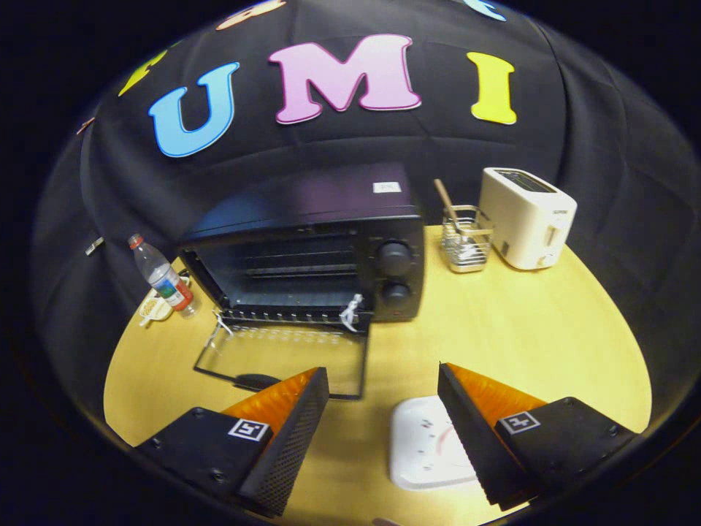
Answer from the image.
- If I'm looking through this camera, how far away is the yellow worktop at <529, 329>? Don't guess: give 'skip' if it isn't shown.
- 27.9 cm
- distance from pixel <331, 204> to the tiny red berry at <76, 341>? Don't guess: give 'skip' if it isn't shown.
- skip
